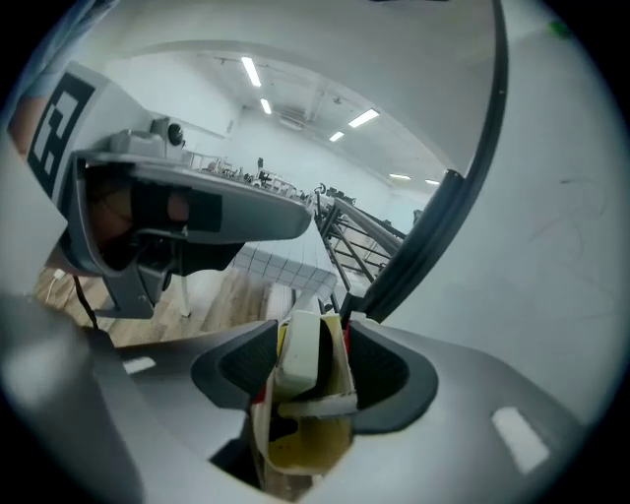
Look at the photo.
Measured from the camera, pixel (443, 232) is 0.108 m away.
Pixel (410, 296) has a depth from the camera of 0.124 m.
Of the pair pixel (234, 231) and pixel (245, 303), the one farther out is pixel (245, 303).
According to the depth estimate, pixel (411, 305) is 0.120 m from the camera.
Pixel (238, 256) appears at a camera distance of 0.594 m.
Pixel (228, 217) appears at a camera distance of 0.069 m.
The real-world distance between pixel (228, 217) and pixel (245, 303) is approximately 1.319 m.
